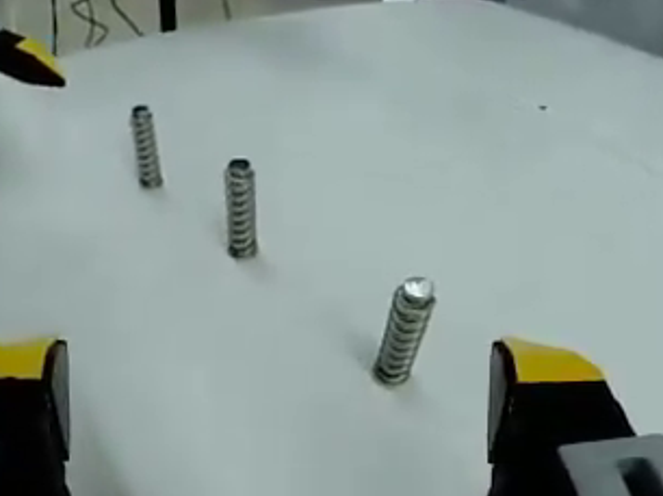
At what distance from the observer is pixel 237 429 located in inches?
6.95

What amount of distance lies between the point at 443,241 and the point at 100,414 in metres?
0.212

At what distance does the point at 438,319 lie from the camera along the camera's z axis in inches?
9.14

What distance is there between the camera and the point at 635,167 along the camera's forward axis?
37.6 centimetres

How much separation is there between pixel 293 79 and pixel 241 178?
0.308 m

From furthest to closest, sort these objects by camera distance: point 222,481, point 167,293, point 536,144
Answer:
point 536,144, point 167,293, point 222,481

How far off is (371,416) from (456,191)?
0.634 feet

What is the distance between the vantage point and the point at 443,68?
1.820 feet

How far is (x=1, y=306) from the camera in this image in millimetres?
202

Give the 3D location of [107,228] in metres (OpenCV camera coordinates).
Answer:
(-0.139, -0.008, 0.264)

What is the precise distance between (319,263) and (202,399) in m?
0.105

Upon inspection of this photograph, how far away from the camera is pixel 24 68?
22.3 cm

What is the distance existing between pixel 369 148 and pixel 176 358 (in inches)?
9.36

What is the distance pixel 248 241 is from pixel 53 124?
0.270 metres

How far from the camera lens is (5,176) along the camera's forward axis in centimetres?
29.5

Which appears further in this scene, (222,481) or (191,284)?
(191,284)

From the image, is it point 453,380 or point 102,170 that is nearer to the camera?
point 453,380

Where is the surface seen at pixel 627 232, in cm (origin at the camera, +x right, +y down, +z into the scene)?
(22.3, 0.2, 29.5)

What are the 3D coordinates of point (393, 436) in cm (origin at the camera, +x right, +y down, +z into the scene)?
(2.7, 7.9, 18.0)

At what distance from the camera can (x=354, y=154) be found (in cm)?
36.0

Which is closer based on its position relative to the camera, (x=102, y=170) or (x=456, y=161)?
(x=102, y=170)

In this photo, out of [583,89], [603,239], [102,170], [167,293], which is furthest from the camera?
[583,89]

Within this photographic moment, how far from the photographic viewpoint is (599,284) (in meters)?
0.254
